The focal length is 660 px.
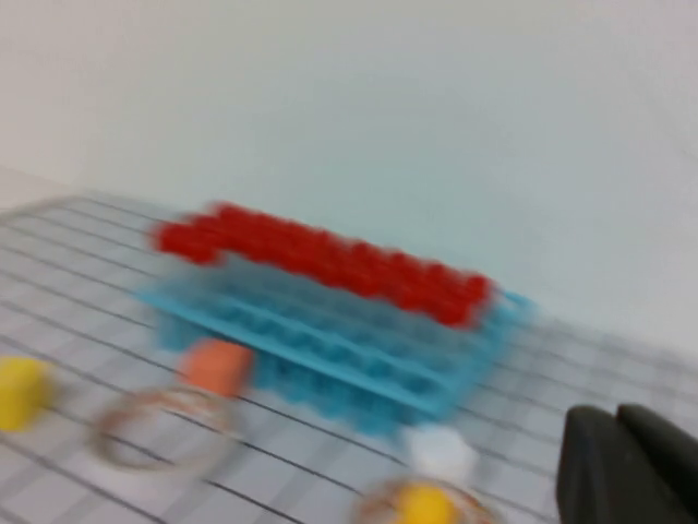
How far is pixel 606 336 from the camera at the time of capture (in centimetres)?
55.8

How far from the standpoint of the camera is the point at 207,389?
412 mm

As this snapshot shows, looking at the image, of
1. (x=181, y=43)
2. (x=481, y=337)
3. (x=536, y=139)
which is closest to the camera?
(x=481, y=337)

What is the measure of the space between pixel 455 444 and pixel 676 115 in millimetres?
296

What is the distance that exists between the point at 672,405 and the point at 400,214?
273mm

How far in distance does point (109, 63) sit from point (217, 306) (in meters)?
0.422

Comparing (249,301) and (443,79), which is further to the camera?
(443,79)

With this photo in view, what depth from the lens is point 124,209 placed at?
2.484 feet

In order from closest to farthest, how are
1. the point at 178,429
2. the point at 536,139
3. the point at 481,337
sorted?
the point at 178,429, the point at 481,337, the point at 536,139

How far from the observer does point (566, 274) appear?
1.847ft

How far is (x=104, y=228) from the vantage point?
0.703 meters

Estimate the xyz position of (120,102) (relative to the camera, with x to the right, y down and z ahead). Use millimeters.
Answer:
(-253, -194, 762)

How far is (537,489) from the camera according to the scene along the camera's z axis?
39.0 centimetres

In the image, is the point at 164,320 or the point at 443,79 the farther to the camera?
the point at 443,79

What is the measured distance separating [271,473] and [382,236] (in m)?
0.306

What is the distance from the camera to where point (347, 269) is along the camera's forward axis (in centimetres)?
41.4

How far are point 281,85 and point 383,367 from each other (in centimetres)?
33.4

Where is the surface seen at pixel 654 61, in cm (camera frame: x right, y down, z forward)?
(22.5, -15.0, 47.7)

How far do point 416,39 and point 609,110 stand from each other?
0.535ft

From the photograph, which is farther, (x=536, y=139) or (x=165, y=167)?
(x=165, y=167)

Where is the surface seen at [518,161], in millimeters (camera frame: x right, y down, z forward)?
(146, -91, 545)

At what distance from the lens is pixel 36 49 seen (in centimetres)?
79.8

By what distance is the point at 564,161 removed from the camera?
0.529 m
